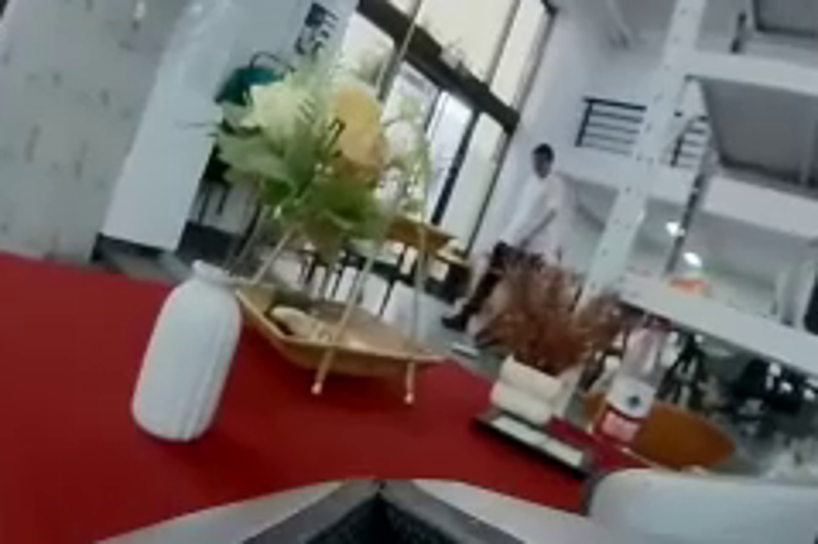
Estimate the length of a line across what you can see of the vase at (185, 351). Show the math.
Real span ≈ 6.2 cm
Endpoints: (148, 339), (232, 367)
Span in the image = sqrt((232 - 148)^2 + (367 - 339)^2) = 89 px
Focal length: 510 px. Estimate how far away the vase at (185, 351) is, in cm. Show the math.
Depth = focal length * real span / span in the image = 510 * 6.2 / 89 = 35.5 cm
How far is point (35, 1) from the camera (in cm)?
235.6
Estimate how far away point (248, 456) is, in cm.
36.2
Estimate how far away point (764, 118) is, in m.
0.875
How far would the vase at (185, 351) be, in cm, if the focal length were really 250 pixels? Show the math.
Depth = focal length * real span / span in the image = 250 * 6.2 / 89 = 17.4 cm
